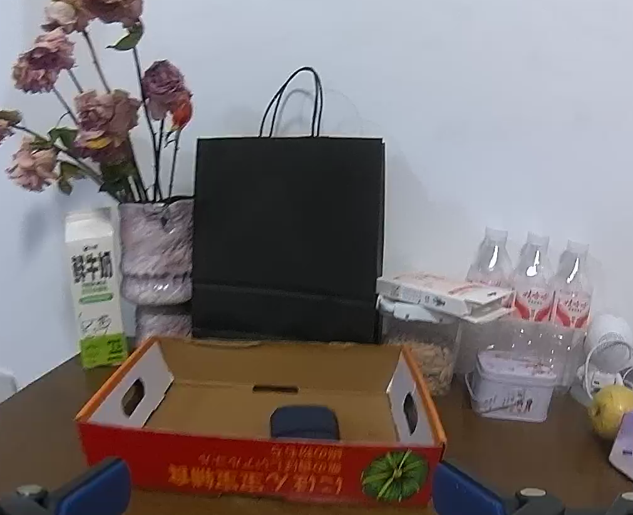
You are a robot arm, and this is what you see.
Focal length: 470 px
How far is the surface at (82, 404) from where the picture was taken (centimeters)? Round it. Digits only. Answer: 51
Which one is more distant from the lens: the surface at (581, 502) or the surface at (355, 268)? Answer: surface at (355, 268)
Can you tell how far the surface at (509, 200) is from the camera (centimeters)? Round it. Digits only. Answer: 62
How far into the scene is the surface at (266, 86), counting from the camera (centimeters)? Round it. Digits only. Answer: 67
